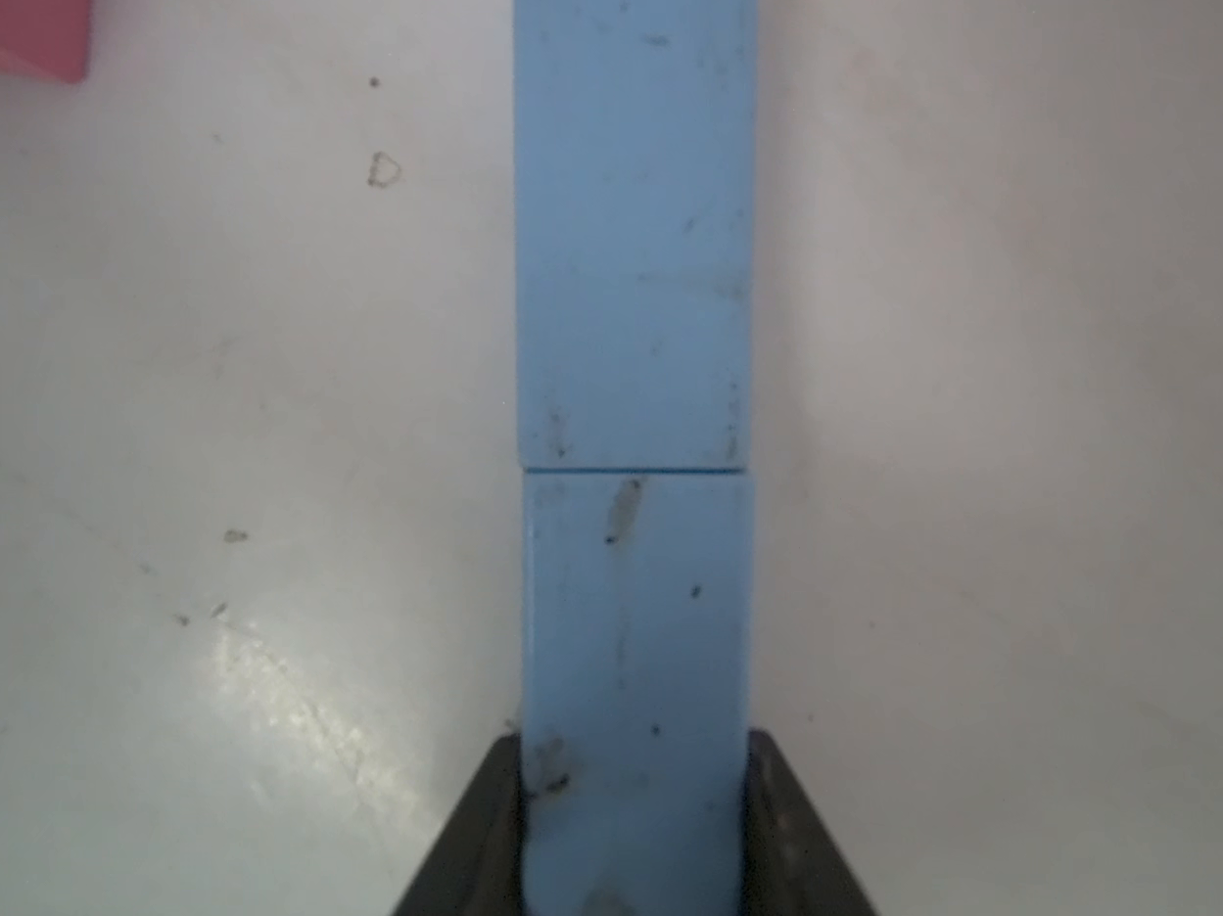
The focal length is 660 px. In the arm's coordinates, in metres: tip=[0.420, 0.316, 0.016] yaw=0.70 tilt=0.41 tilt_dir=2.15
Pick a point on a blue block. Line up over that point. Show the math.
Blue block: at (637, 713)
Spot straight below the gripper: (632, 779)
Error right in the image ≈ 0.000 m
Error up in the image ≈ 0.014 m
Image right, in the arm's axes = (cos(yaw), sin(yaw)) = (cos(0.70), sin(0.70)) = (0.765, 0.644)
Image up, in the arm's axes = (-sin(yaw), cos(yaw)) = (-0.644, 0.765)
Move = error right × image right + error up × image up = 0.000 × (0.765, 0.644) + 0.014 × (-0.644, 0.765) = (-0.009, 0.011) m
New position = tip + move = (0.420, 0.316) + (-0.009, 0.011) = (0.411, 0.327) m
Distance to move = √((-0.009)² + 0.011²) = 0.014 m
Lined up before the move (within 0.02 m)? 0.014 < 0.02, so yes
